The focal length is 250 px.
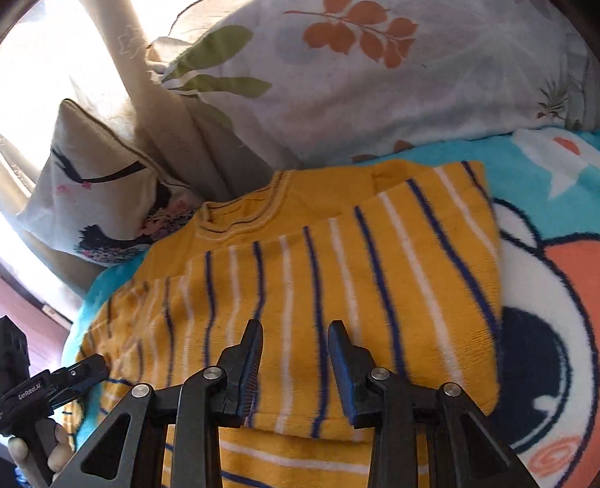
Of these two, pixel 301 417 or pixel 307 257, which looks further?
pixel 307 257

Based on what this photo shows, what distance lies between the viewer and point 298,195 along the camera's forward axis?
0.217 meters

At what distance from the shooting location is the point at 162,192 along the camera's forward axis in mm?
295

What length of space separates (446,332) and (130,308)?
297 mm

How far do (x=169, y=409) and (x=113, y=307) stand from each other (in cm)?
28.1

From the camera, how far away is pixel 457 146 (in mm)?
180

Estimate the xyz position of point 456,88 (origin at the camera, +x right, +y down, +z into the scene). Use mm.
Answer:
(133, -135, 145)

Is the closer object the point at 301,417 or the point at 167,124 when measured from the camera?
the point at 301,417

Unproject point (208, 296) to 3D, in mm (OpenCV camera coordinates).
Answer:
(-74, 42, 186)

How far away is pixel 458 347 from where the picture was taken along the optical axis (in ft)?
0.289

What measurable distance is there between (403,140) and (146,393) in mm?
257

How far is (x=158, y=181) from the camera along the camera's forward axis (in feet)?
0.932

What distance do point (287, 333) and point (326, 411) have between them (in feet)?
0.173

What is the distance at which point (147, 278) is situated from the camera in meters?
0.270

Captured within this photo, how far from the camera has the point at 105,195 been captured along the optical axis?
0.760 feet

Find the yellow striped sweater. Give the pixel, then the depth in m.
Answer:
[338, 291], 0.142 m

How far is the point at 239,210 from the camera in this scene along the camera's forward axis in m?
0.266

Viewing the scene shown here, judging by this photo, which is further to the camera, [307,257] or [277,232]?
[277,232]
